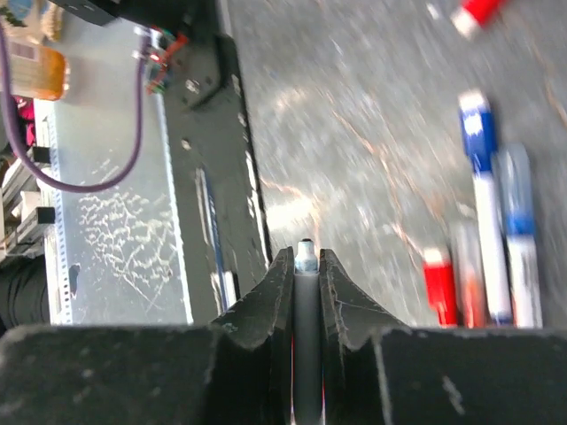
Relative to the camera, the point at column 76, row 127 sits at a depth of 59cm.
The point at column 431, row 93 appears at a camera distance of 20cm.
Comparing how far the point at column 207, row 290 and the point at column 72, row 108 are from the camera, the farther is the point at column 72, row 108.
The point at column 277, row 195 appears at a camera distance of 29cm.
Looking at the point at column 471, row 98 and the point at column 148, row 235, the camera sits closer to the point at column 471, row 98.
